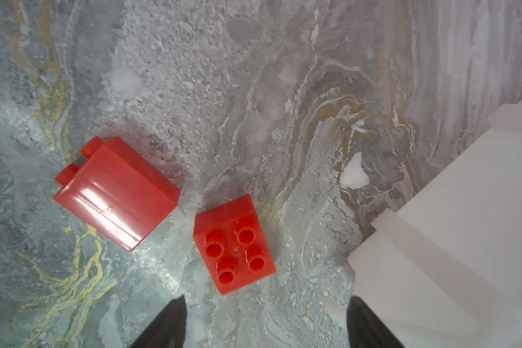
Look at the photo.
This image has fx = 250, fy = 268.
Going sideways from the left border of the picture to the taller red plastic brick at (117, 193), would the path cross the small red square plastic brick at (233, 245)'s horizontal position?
no

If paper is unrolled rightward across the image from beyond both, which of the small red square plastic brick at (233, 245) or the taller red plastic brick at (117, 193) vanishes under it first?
the taller red plastic brick

